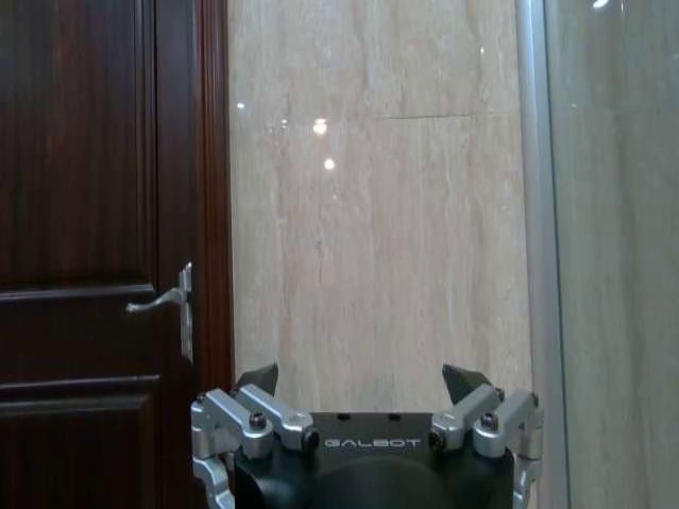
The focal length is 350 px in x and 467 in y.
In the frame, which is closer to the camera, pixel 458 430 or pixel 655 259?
pixel 458 430

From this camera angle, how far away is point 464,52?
1.986ft

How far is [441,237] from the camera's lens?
23.33 inches

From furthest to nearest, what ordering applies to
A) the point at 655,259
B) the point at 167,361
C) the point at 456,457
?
the point at 167,361
the point at 655,259
the point at 456,457

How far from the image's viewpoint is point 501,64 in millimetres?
602

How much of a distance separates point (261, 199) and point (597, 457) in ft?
2.161

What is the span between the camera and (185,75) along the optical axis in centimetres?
72.0

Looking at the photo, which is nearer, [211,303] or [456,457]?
[456,457]

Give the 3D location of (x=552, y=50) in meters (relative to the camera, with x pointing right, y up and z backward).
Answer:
(0.356, 0.256, -0.567)

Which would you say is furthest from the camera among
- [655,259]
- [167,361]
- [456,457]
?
[167,361]

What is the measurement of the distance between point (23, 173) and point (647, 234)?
3.958 feet

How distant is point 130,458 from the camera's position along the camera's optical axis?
69.5 centimetres

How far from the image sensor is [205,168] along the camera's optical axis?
0.595 meters

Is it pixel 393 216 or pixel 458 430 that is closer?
pixel 458 430

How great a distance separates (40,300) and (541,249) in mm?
969

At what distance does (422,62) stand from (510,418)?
1.851 feet

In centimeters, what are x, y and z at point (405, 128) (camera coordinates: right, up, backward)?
(11.7, 16.7, -60.3)

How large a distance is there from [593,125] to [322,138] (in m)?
0.468

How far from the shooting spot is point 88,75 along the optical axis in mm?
728

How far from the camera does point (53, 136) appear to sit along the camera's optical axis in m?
0.725

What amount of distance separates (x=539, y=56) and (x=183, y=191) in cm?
69.1

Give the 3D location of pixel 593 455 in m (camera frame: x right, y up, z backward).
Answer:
(0.424, -0.251, -0.557)

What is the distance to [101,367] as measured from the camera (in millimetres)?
703
